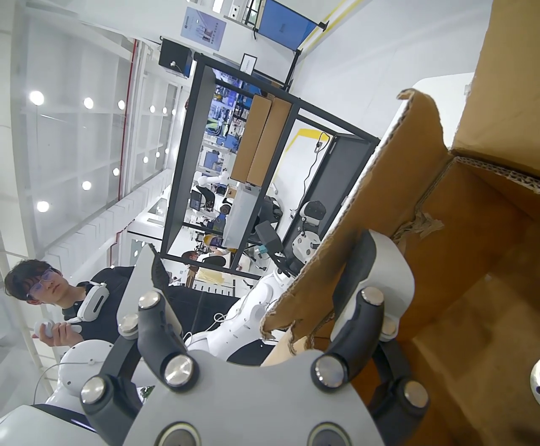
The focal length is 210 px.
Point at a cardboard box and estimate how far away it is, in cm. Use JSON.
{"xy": [259, 110], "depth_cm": 69.7}
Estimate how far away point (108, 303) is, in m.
0.86
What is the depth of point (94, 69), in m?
3.41
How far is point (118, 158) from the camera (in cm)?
481.4
